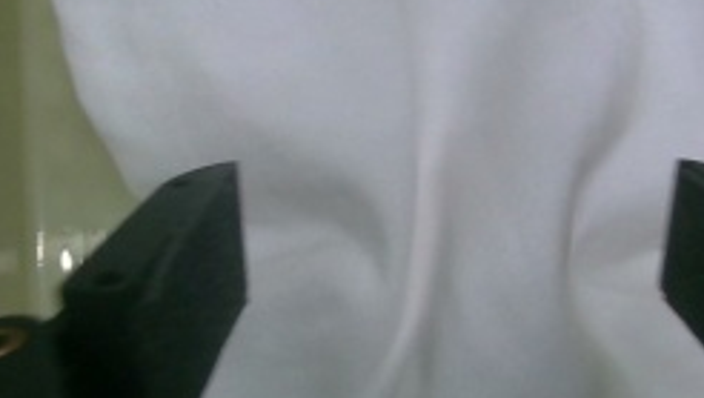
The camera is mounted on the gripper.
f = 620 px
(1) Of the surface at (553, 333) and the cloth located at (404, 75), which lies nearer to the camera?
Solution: The surface at (553, 333) is the nearer one.
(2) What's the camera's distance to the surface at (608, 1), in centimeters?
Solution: Looks like 13.6 cm.
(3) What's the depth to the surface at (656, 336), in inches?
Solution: The surface at (656, 336) sits about 5.3 in away.
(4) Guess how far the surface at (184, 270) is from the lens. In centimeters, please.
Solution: Roughly 7.7 cm.
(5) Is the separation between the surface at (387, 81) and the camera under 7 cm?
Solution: no
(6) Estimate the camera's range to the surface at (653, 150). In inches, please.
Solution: Estimated at 5.3 in.
